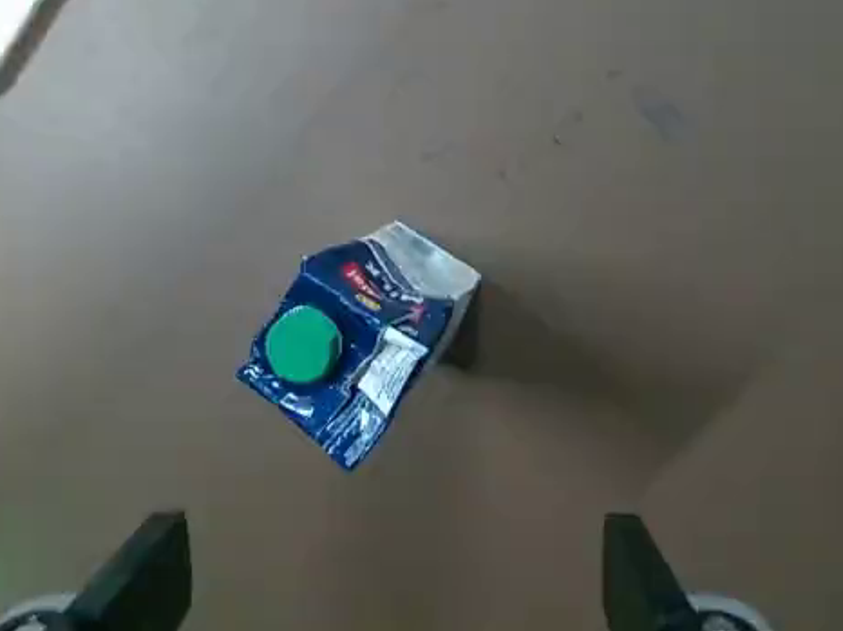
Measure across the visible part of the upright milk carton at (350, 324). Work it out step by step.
Physical size ≈ 7.0 cm
Endpoints: (293, 282), (418, 375)
Apparent size = √((418 − 293)² + (375 − 282)²) = 156 px
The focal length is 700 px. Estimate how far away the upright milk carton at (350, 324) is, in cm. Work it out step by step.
Distance = focal length × physical size ÷ apparent size = 700 × 7.0 ÷ 156 = 31.4 cm
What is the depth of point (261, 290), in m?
0.510
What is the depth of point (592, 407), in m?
0.485
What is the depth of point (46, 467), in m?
0.552
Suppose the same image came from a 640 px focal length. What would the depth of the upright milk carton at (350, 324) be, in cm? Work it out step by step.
Distance = focal length × physical size ÷ apparent size = 640 × 7.0 ÷ 156 = 28.7 cm
